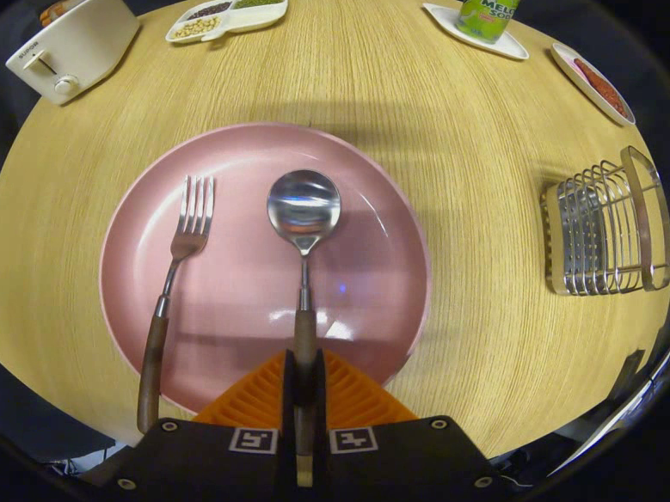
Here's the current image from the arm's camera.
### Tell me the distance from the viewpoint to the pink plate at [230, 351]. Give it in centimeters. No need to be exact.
17

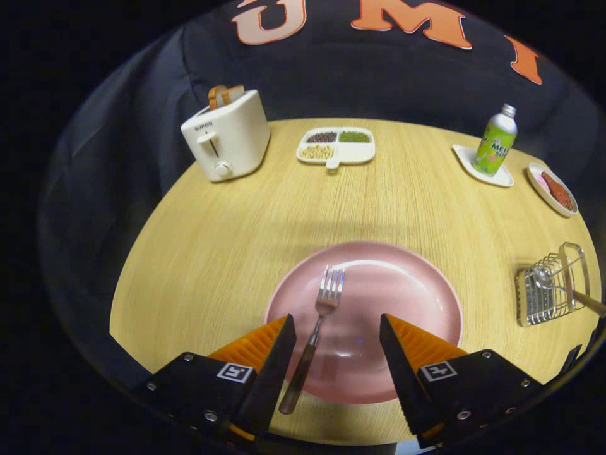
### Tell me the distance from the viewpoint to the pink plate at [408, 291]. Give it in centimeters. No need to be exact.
21

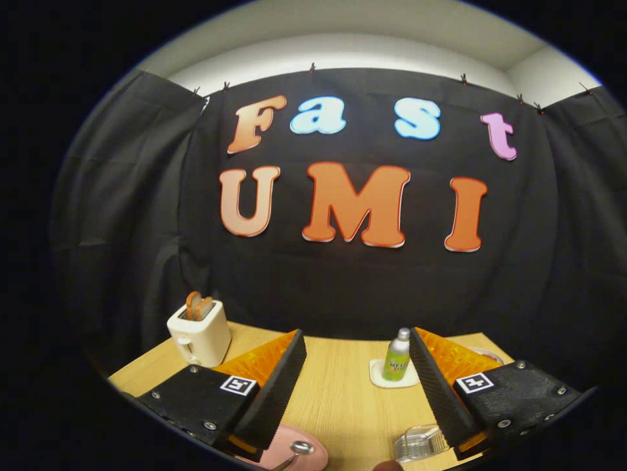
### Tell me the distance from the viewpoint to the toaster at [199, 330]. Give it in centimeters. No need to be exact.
45

